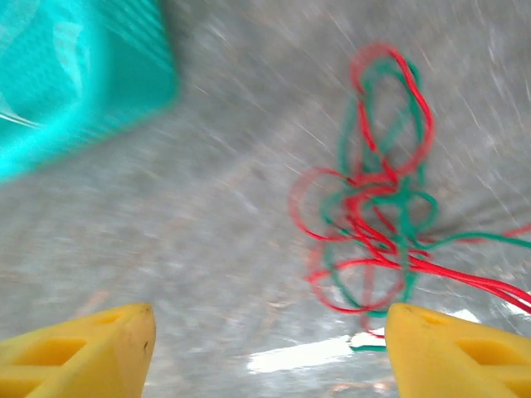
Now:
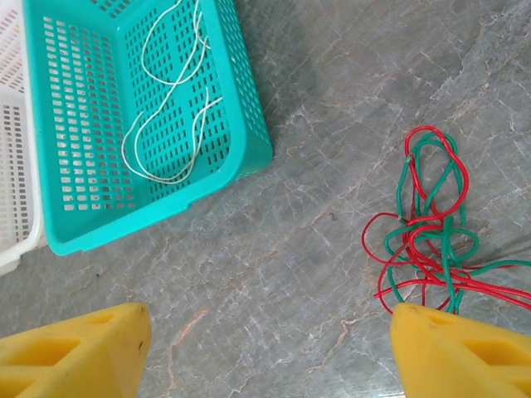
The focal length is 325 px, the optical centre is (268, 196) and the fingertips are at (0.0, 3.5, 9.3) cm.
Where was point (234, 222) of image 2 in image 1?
[133, 181]
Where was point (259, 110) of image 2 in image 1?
[159, 26]
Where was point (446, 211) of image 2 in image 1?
[401, 169]
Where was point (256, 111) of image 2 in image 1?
[155, 27]
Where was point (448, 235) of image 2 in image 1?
[403, 201]
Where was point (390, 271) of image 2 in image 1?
[328, 245]
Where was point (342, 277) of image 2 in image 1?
[269, 251]
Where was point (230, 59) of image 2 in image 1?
out of view
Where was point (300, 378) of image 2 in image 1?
[222, 369]
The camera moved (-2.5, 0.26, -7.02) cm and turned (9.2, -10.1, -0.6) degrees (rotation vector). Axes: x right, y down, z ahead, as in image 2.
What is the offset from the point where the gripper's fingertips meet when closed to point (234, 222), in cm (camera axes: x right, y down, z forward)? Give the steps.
In image 1: (133, 181)
Lens distortion: small
Without the rotation = (133, 181) rotated by (-9.2, 10.1, 0.6) degrees = (196, 232)
Parallax in x = 196 − 234 = -38 px
Pixels from centre = 196 − 268 = -72 px
Depth = (focal length × move right − pixels from centre × move ahead) ÷ parallax = (325 × (-2.5) − (-72) × (-7.02)) ÷ (-38) = (-812.5 − 505.44) ÷ (-38) = -1317.94 ÷ (-38) = 34.7 cm
Right of the camera = (x − centre x) × depth ÷ focal length = (234 − 268) × 34.7 ÷ 325 = -3.6 cm
Down from the camera = (y − centre y) × depth ÷ focal length = (222 − 196) × 34.7 ÷ 325 = 2.8 cm
Offset = (right, down, depth) − fingertips = (-3.6, 2.8, 34.7) − (0.0, 3.5, 9.3) = (-3.6, -0.7, 25.4) cm
Between the fingers? no
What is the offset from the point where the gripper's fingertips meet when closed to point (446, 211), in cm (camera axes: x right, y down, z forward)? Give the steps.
In image 1: (401, 169)
Lens distortion: small
Without the rotation = (401, 169) rotated by (-9.2, 10.1, 0.6) degrees = (474, 223)
Parallax in x = 474 − 446 = 28 px
Pixels from centre = 474 − 268 = 206 px
Depth = (focal length × move right − pixels from centre × move ahead) ÷ parallax = (325 × (-2.5) − 206 × (-7.02)) ÷ 28 = (-812.5 − (-1446.12)) ÷ 28 = 633.62 ÷ 28 = 22.6 cm
Right of the camera = (x − centre x) × depth ÷ focal length = (446 − 268) × 22.6 ÷ 325 = 12.4 cm
Down from the camera = (y − centre y) × depth ÷ focal length = (211 − 196) × 22.6 ÷ 325 = 1.0 cm
Offset = (right, down, depth) − fingertips = (12.4, 1.0, 22.6) − (0.0, 3.5, 9.3) = (12.4, -2.5, 13.3) cm
Between the fingers? no
